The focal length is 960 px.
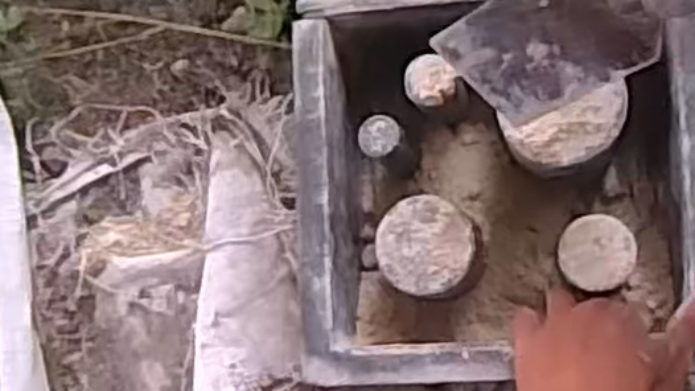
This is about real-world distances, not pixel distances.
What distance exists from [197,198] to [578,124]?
0.31 meters

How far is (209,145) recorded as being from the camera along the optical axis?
72.2 centimetres

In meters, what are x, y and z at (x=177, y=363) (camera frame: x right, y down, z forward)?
(-0.127, 0.127, 0.727)

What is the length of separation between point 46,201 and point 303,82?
0.904 ft

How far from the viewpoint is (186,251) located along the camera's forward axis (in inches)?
28.29

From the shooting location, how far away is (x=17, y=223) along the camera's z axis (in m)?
0.75

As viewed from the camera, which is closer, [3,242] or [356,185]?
[356,185]

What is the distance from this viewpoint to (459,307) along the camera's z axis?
0.62 metres

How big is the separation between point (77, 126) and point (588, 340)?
44.7 centimetres

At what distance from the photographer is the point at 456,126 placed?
0.63 metres

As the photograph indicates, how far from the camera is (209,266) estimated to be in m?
0.68

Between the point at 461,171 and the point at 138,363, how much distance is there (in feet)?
0.97

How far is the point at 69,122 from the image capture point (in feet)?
2.50

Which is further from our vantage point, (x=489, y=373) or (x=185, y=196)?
(x=185, y=196)

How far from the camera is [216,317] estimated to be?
0.67 metres

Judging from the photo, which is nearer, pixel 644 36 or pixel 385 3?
pixel 644 36

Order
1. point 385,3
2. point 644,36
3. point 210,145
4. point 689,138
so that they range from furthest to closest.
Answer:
point 210,145
point 385,3
point 689,138
point 644,36

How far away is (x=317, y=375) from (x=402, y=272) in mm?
79

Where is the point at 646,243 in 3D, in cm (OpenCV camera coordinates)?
(19.5, 3.1, 61.1)

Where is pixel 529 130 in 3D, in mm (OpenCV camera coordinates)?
(105, -38, 549)

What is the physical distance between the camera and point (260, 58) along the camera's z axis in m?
0.73

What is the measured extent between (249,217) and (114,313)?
0.14 metres

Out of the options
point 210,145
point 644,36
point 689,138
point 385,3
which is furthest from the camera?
point 210,145
